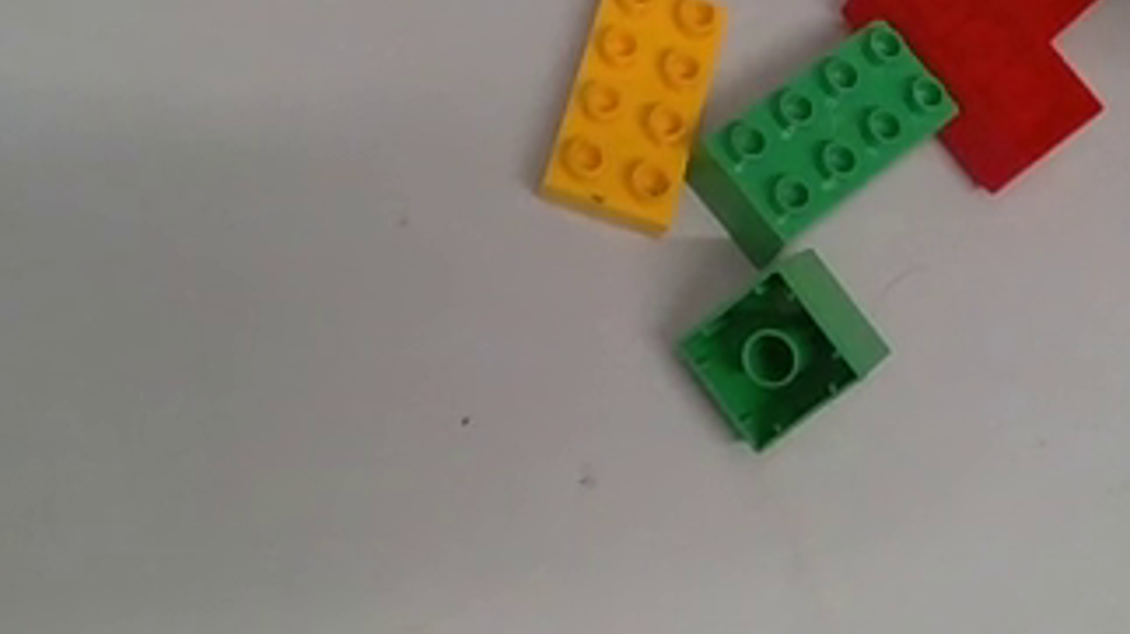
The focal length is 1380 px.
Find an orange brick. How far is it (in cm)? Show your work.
Pixel: (634, 99)
Endpoints: (572, 83), (700, 120)
Span in the image = sqrt((700 - 572)^2 + (120 - 83)^2) = 133 px
True span ≈ 3.2 cm
Depth = focal length * true span / span in the image = 1380 * 3.2 / 133 = 33.2 cm
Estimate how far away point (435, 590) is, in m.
0.29
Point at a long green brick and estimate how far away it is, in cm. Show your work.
Pixel: (823, 138)
Endpoints: (718, 216), (918, 62)
Span in the image = sqrt((918 - 718)^2 + (216 - 62)^2) = 252 px
True span ≈ 6.5 cm
Depth = focal length * true span / span in the image = 1380 * 6.5 / 252 = 35.6 cm
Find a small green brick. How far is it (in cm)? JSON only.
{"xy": [778, 352], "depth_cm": 31.4}
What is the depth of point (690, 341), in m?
0.31
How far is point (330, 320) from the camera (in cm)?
30.6
